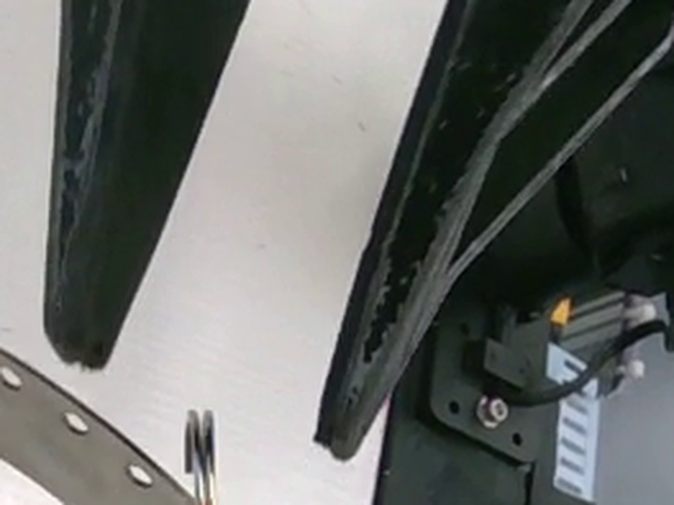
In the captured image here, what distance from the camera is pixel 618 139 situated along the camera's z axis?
1.526ft

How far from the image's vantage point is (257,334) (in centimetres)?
44.8

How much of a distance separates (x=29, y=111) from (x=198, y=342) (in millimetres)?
107

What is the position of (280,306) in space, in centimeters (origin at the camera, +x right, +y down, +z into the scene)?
(-2.4, 2.3, 46.1)

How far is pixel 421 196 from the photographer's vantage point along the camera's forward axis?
0.119 meters

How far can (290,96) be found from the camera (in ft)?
1.656

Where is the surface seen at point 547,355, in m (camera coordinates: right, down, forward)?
(0.099, 0.050, 0.546)

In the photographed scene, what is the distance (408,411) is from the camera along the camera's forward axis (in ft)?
1.591

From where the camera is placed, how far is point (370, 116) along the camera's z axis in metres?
0.531

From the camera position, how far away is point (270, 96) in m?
0.496

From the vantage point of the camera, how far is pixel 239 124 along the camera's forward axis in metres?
0.480

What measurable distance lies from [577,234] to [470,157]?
38.0cm

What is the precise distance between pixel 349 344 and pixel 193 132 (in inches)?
1.68

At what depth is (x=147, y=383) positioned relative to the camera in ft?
1.339

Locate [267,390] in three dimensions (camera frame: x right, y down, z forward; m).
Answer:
(-0.028, 0.055, 0.442)
